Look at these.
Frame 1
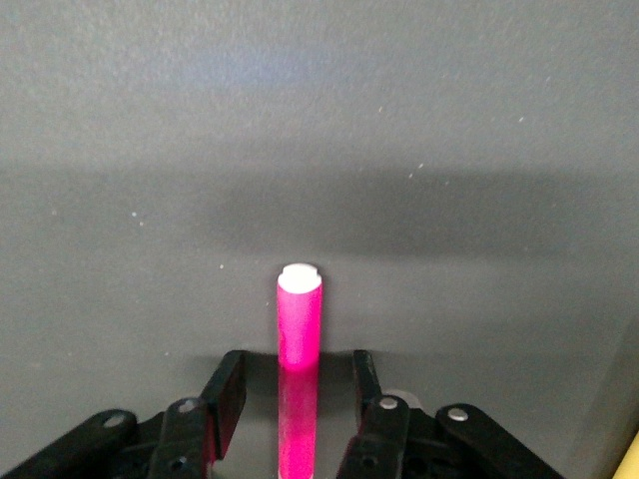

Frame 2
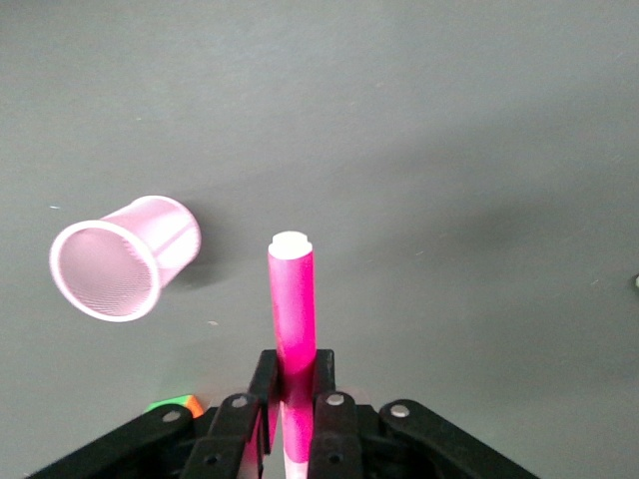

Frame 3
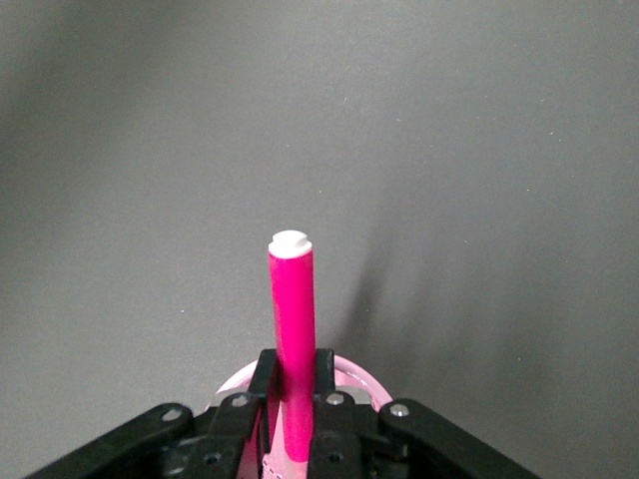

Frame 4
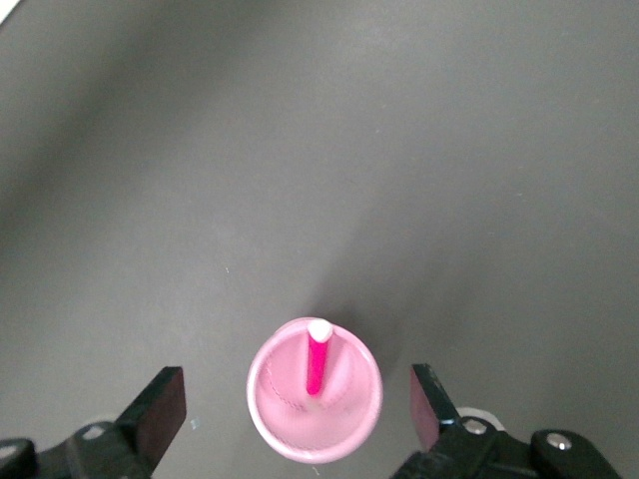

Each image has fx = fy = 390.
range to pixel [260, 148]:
37.7 centimeters
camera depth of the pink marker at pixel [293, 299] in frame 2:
13.5 centimeters
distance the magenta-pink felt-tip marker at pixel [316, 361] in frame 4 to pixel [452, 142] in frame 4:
25.9 centimeters
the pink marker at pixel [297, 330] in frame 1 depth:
14.2 centimeters
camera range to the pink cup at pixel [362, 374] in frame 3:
17.1 centimeters
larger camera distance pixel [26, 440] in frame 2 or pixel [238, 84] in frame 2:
pixel [26, 440] in frame 2
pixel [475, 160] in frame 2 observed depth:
34.7 centimeters
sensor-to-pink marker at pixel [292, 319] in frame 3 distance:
13.8 centimeters
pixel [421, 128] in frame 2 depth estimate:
34.1 centimeters
